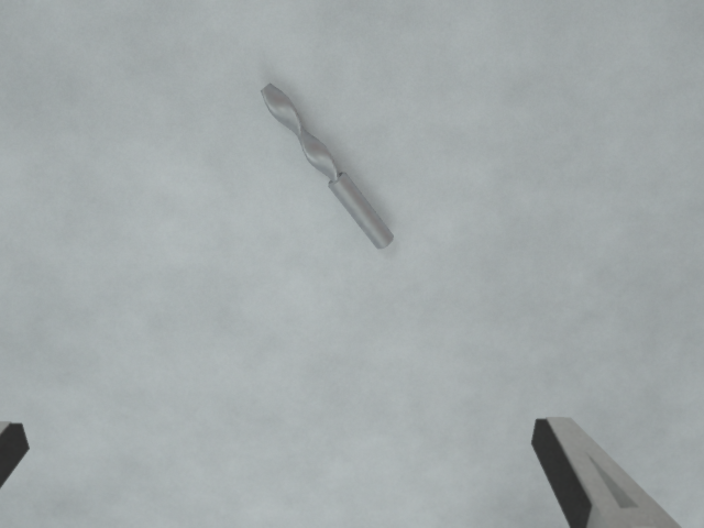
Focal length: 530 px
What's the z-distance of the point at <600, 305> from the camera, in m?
0.343 metres.
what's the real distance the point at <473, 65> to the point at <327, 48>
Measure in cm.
7.7 centimetres.
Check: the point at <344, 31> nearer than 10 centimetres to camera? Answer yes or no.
No.
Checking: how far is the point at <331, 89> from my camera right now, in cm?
28.6 centimetres.
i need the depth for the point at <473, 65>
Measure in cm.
28.1 centimetres.
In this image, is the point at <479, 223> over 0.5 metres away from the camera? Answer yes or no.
No.
